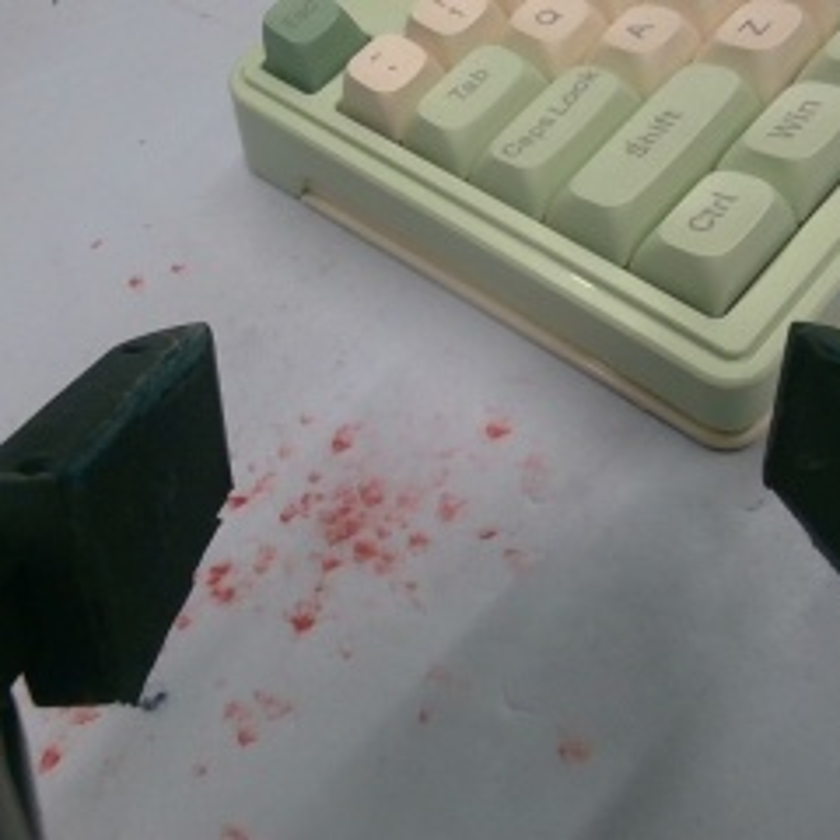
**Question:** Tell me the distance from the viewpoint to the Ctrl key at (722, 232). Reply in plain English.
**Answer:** 0.119 meters from the camera.

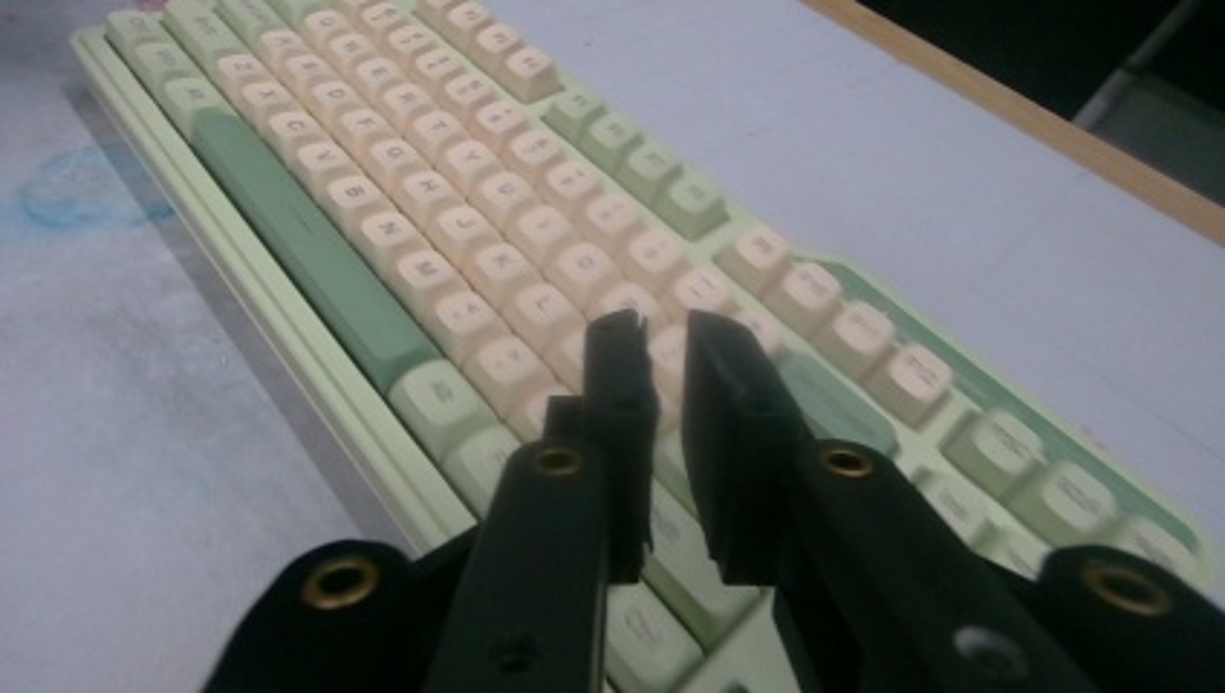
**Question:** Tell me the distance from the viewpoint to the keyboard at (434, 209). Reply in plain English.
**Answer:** 0.188 meters from the camera.

